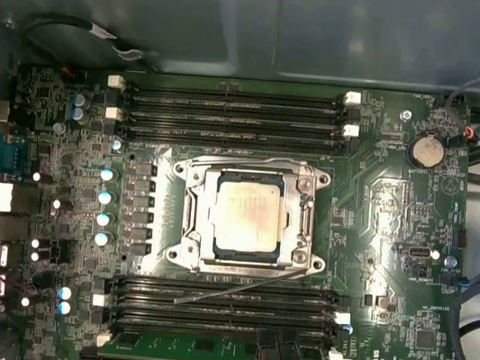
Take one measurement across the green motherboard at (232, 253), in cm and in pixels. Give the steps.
True size ≈ 26.4 cm
Edge pixels: (58, 245), (461, 264)
Size in the image = √((461 - 58)² + (264 - 245)²) = 403 px
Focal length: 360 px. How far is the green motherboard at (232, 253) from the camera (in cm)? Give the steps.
Distance = focal length × true size / size in the image = 360 × 26.4 / 403 = 23.6 cm
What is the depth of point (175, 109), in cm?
23.2
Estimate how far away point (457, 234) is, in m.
0.231
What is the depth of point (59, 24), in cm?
18.4
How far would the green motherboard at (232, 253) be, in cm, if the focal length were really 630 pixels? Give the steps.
Distance = focal length × true size / size in the image = 630 × 26.4 / 403 = 41.3 cm
